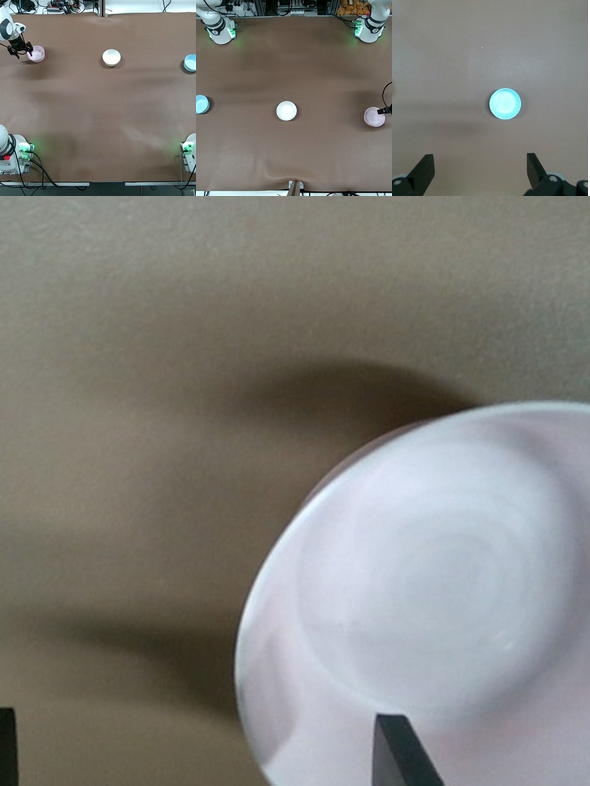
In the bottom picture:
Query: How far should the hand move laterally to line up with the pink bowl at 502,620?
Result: 8.6 cm right
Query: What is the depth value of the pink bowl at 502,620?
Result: 18.4 cm
